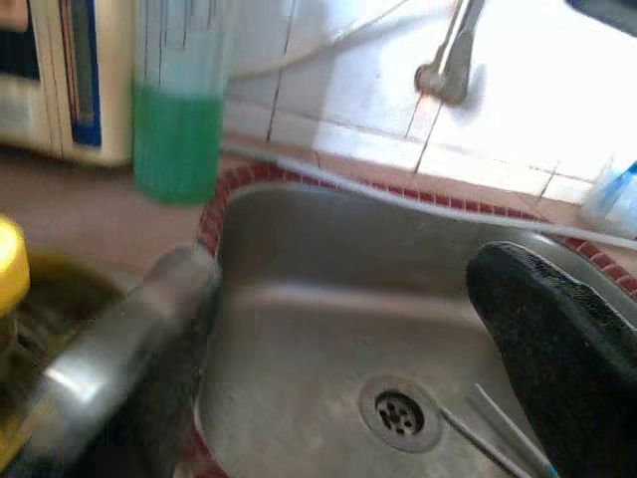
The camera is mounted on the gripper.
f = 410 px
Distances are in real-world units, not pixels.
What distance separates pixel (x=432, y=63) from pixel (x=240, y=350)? 0.358 m
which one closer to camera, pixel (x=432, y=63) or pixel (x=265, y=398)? Pixel (x=265, y=398)
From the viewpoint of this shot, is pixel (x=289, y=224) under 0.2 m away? No
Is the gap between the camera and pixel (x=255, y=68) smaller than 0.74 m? Yes
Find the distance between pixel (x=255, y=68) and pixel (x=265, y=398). 0.329 m
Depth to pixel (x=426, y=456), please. 0.357 m
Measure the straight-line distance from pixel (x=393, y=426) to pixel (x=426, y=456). 0.037 m
